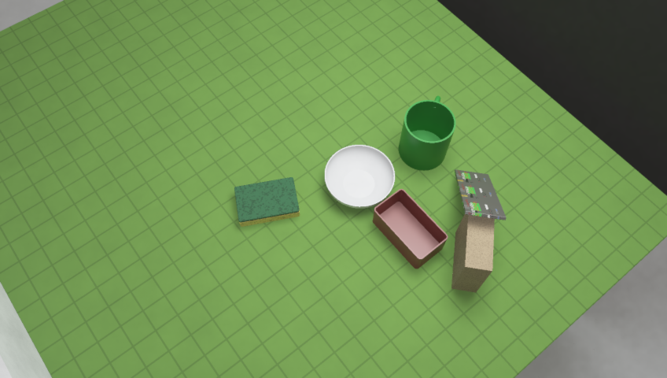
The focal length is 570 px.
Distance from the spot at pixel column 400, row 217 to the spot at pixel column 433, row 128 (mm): 194
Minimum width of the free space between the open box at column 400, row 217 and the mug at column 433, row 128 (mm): 75
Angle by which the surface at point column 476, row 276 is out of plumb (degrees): 0
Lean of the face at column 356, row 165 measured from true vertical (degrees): 65
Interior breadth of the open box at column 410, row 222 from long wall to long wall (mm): 63
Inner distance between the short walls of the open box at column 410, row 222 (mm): 116
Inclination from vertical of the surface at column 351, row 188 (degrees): 90
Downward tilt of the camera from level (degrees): 63
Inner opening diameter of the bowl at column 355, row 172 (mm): 123
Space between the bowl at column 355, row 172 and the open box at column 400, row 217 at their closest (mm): 7
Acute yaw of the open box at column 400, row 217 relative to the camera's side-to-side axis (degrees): 51
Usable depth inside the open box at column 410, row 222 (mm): 47
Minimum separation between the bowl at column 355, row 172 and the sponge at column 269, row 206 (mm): 55
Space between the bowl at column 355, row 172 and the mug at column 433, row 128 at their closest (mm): 35
